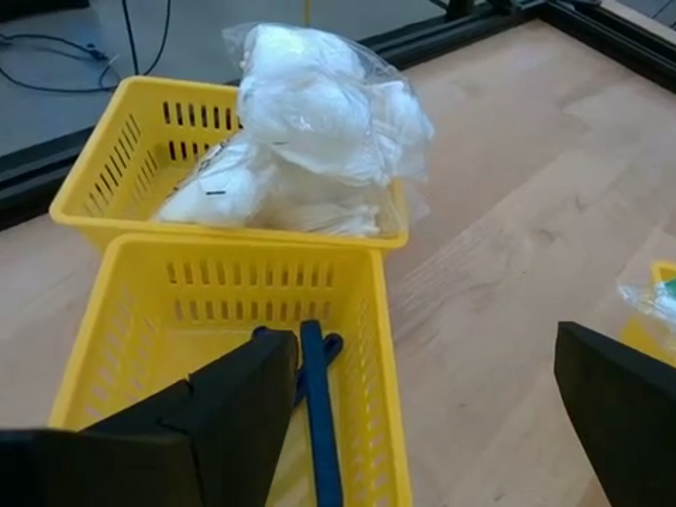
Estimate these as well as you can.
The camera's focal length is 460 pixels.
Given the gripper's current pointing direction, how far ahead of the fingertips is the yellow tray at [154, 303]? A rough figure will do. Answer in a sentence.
The yellow tray at [154, 303] is 9cm ahead.
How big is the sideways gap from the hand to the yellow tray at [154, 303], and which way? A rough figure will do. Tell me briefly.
11cm left to line up with the yellow tray at [154, 303].
